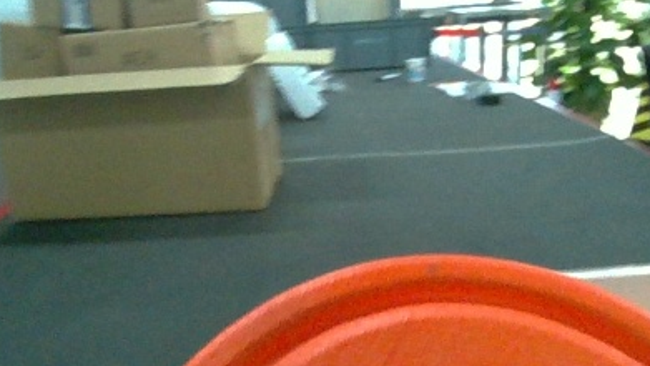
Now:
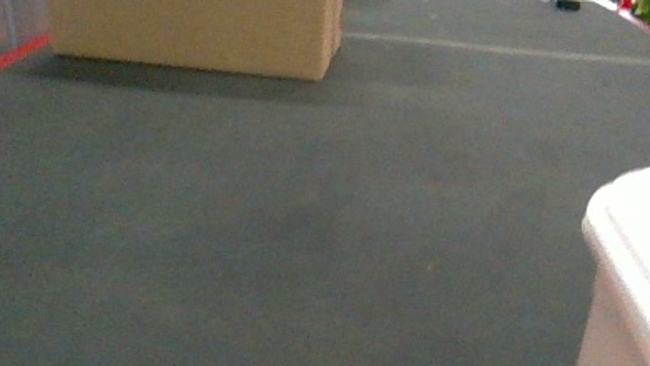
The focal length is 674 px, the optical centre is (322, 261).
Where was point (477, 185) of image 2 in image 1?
hidden
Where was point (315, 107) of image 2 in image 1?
[259, 235]
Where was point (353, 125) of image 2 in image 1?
[295, 247]
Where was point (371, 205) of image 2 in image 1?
hidden
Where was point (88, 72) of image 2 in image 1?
[48, 234]
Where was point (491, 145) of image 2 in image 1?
[423, 247]
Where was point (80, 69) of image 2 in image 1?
[40, 232]
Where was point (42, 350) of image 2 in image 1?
out of view
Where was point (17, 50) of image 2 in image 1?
out of view
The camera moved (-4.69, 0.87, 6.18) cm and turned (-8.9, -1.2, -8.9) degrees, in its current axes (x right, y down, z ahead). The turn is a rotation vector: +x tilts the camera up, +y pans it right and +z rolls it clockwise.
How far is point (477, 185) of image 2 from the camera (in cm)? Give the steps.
Match in image 1: hidden, so can't triangulate
Estimated depth ≈ 77.8 cm
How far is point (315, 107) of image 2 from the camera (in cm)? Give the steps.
Match in image 1: (259, 235)
Lens distortion: small
Corrected for the turn = (259, 235) rotated by (8.9, 1.2, 8.9) degrees = (285, 121)
Parallax in x = 285 − 315 = -30 px
Pixels from centre = 285 − 322 = -37 px
Depth = (focal length × move right − pixels from centre × move ahead) ÷ parallax = (674 × (-4.69) − (-37) × 6.18) ÷ (-30) = (-3161.06 − (-228.66)) ÷ (-30) = -2932.4 ÷ (-30) = 97.7 cm
